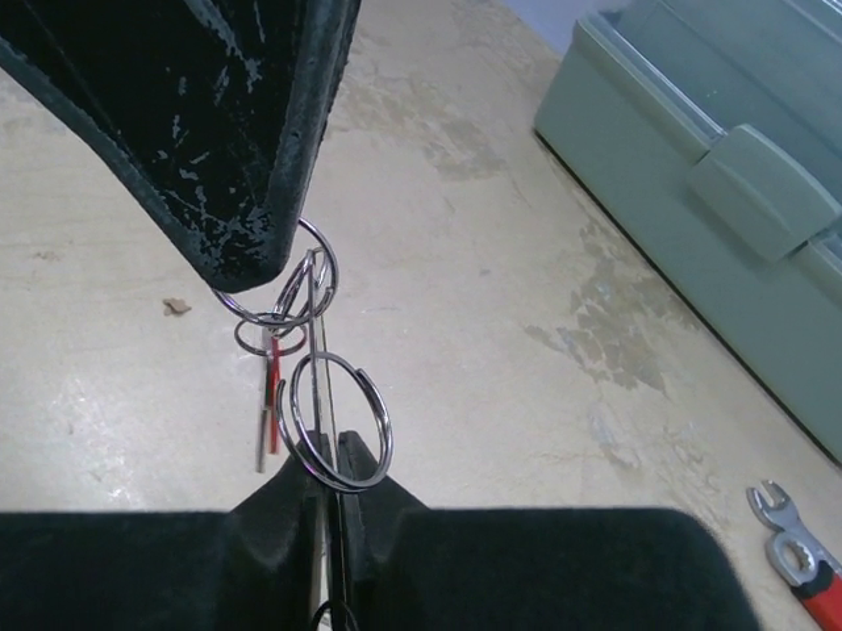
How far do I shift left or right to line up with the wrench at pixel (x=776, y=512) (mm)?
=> 304 right
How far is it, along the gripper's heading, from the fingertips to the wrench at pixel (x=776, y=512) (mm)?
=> 111
